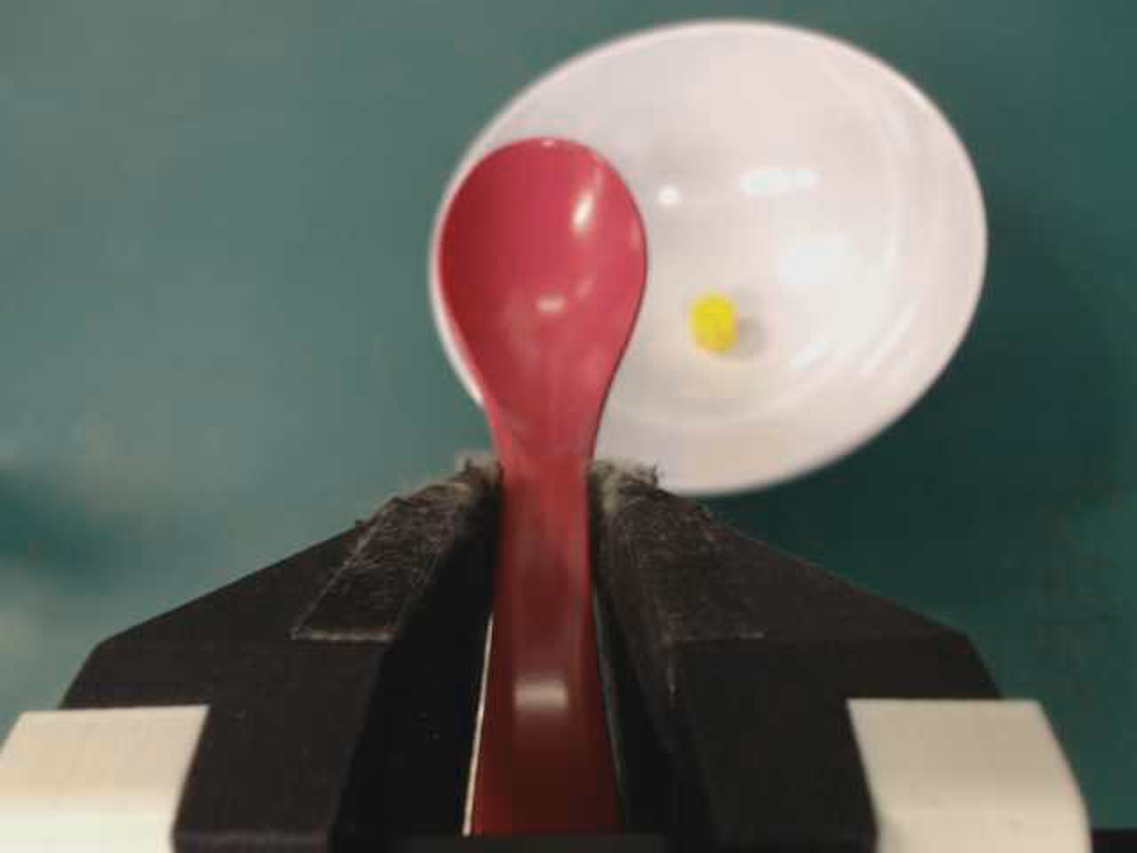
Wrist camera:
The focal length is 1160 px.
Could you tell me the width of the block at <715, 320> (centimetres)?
1.5 centimetres.
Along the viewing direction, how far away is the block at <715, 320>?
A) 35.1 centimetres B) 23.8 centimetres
A
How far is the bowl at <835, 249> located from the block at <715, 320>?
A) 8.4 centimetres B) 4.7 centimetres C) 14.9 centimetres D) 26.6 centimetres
B
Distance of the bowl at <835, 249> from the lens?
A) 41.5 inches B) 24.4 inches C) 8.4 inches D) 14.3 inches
D
